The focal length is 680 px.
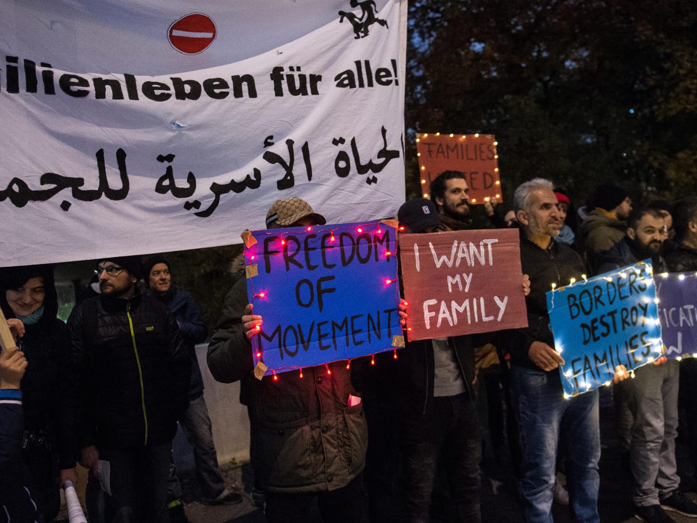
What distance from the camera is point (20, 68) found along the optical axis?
292cm

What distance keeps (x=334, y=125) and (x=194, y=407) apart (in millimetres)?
2760

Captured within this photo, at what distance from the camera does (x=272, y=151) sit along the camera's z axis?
347 centimetres

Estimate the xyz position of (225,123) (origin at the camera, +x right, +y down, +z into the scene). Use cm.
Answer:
(-60, -68, 336)

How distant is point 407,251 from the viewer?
3436mm

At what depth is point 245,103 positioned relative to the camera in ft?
11.2

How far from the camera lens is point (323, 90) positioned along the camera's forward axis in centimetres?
364

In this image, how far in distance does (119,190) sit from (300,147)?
3.09ft

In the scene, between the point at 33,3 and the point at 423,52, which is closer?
the point at 33,3

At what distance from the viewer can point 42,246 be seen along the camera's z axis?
2893 millimetres

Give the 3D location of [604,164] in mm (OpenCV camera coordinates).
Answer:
(4812, -1816, 12821)

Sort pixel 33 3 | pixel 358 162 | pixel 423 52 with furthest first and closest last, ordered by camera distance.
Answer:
pixel 423 52, pixel 358 162, pixel 33 3

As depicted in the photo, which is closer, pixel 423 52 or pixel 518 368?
pixel 518 368

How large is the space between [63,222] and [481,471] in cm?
400

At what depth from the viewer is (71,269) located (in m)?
7.95

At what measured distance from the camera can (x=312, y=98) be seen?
360 centimetres

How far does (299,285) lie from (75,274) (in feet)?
19.0

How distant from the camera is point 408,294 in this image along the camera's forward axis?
343 cm

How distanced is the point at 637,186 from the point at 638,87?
6.95 feet

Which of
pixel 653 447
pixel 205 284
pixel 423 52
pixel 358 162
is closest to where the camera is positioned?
pixel 358 162

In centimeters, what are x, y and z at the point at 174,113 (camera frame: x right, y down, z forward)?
(-83, -70, 323)

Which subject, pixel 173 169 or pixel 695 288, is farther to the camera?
pixel 695 288

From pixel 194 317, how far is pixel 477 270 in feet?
8.88
